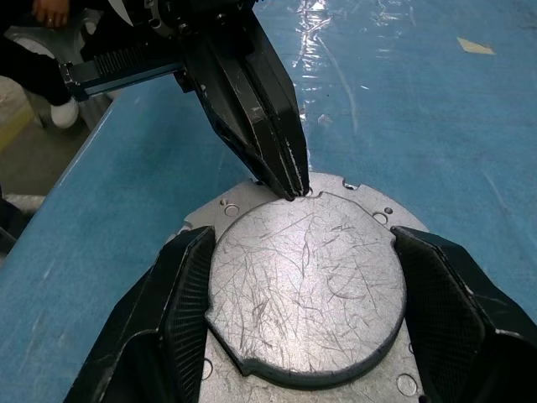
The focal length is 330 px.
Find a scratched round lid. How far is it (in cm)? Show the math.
Position in the image: (306, 285)
Edges: (208, 310), (403, 276)
Size in pixels = √((403 - 208)² + (310 - 276)²) = 198 px
Physical size ≈ 5.0 cm
Depth = focal length × physical size / size in pixels = 330 × 5.0 / 198 = 8.3 cm
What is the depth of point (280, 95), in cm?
11.0
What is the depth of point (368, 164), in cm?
19.5
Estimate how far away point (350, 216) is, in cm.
9.9
